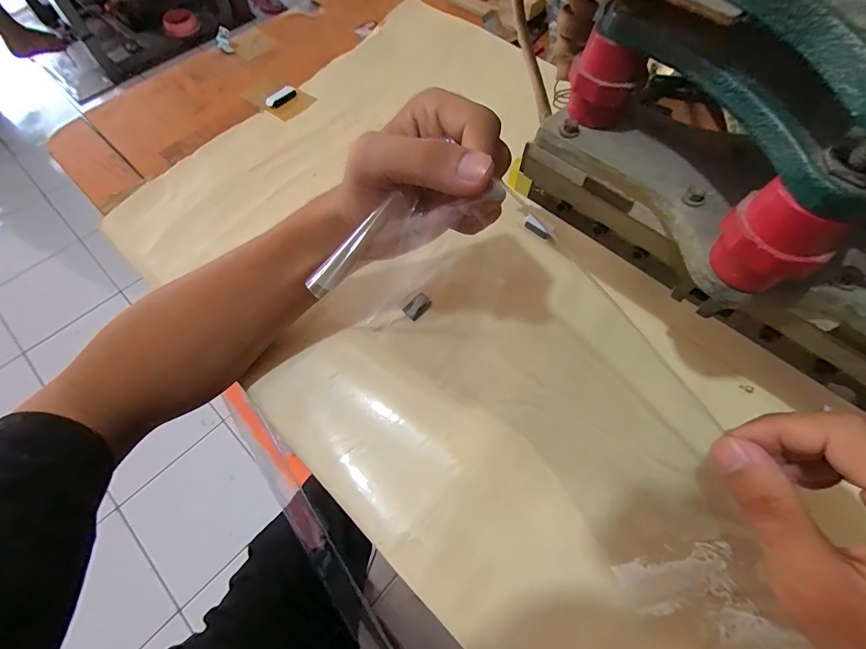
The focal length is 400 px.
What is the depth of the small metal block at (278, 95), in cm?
44.5
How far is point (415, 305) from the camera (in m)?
0.320
